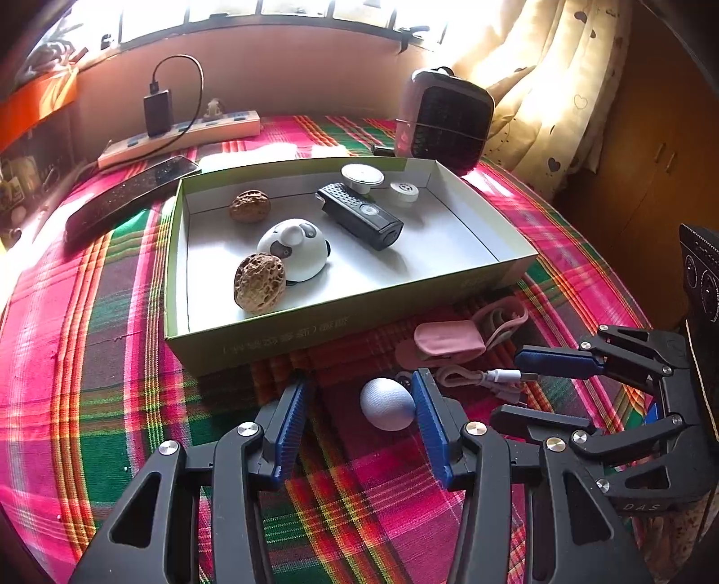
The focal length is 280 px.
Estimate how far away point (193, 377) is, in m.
0.115
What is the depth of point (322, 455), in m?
0.107
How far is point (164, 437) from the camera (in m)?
0.093
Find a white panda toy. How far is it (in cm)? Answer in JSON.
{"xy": [298, 242], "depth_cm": 15.6}
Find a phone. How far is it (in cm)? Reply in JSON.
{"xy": [156, 183], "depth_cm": 19.6}
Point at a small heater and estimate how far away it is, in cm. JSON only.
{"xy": [445, 114], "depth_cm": 24.8}
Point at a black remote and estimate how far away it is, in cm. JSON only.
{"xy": [365, 219], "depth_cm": 17.7}
